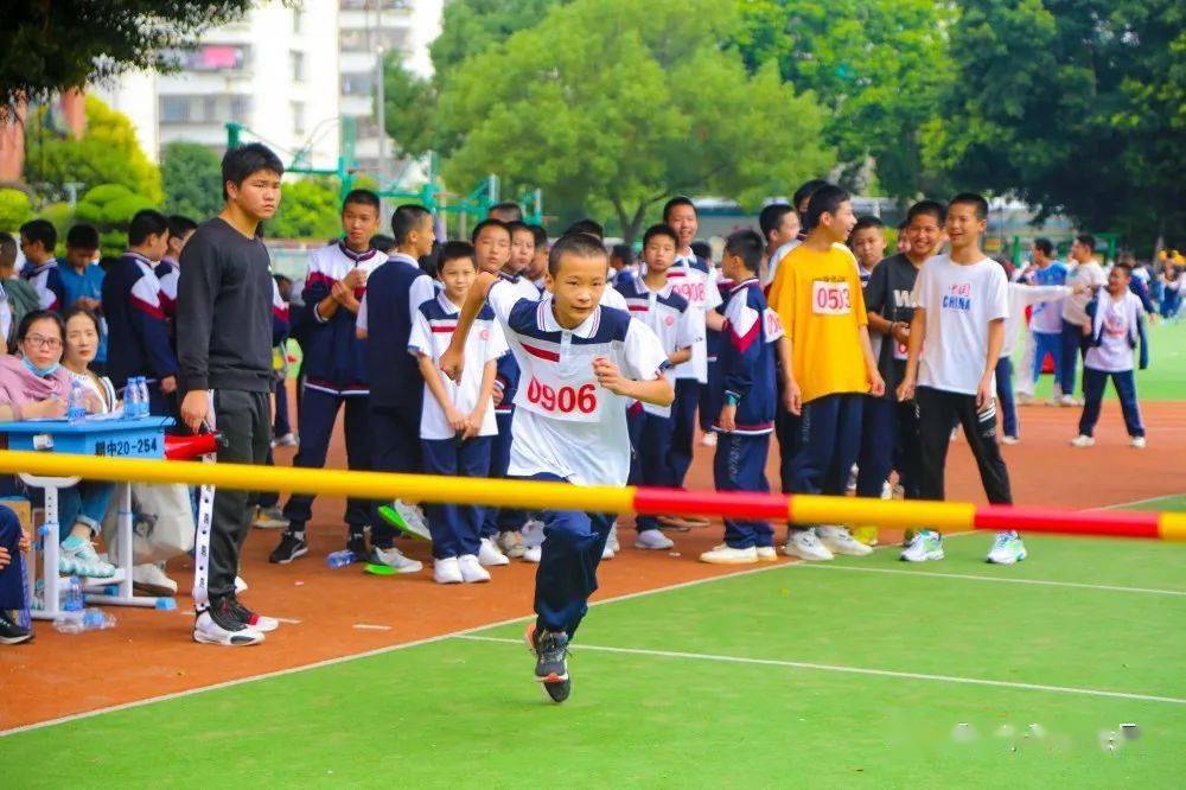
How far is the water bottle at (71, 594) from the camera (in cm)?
879.7
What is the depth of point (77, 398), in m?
8.961
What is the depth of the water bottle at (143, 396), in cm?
906.2
